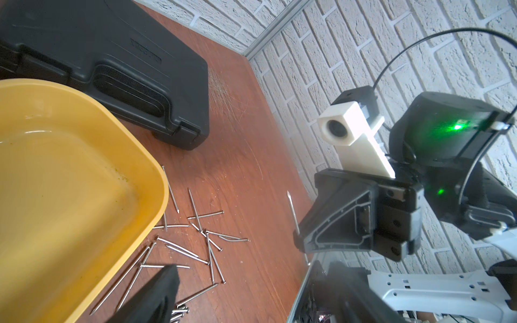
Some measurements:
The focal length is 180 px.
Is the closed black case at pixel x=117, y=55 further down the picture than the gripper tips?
no
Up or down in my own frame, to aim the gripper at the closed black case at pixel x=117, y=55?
up
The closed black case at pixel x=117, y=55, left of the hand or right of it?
left
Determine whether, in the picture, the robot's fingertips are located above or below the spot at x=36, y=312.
above
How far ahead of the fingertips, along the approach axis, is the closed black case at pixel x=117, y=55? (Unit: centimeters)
20.0
